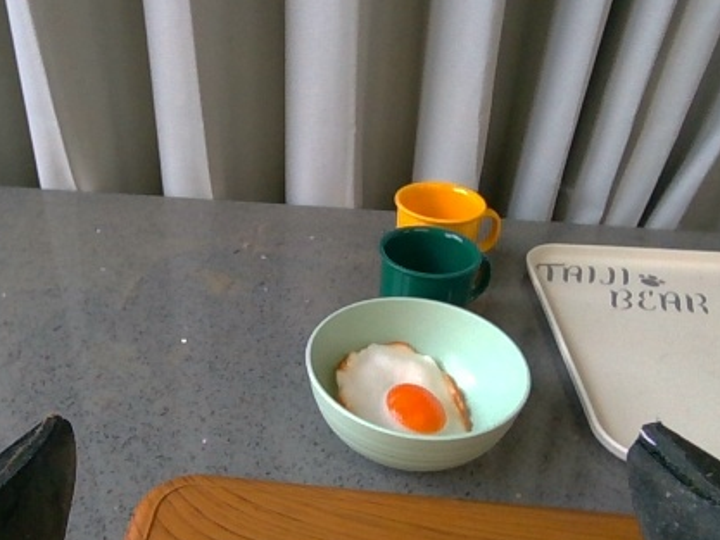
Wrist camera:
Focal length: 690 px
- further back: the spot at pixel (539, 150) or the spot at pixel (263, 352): the spot at pixel (539, 150)
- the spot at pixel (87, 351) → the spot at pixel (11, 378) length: 2.1 inches
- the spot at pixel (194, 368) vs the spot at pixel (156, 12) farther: the spot at pixel (156, 12)
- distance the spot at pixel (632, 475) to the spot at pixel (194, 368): 15.6 inches
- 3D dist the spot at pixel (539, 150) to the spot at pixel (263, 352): 13.9 inches
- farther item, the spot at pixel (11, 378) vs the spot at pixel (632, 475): the spot at pixel (11, 378)
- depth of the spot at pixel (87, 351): 18.6 inches
